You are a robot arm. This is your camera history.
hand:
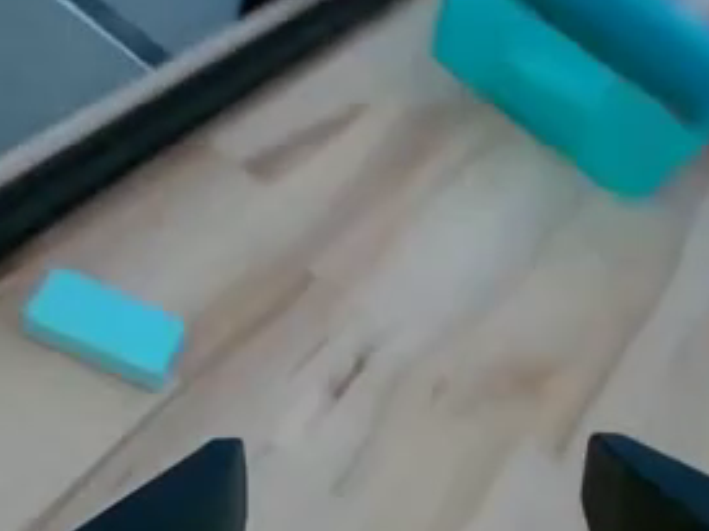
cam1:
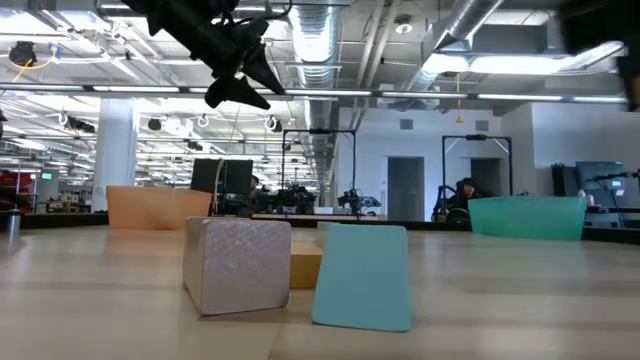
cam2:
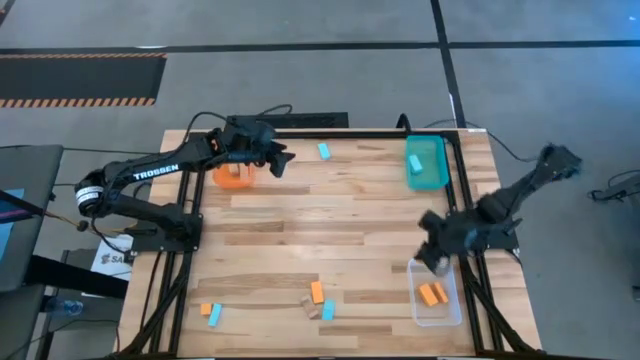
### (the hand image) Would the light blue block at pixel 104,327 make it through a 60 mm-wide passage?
Yes.

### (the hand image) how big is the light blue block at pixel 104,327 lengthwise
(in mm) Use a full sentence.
Measured along its longest side, the light blue block at pixel 104,327 is about 66 mm.

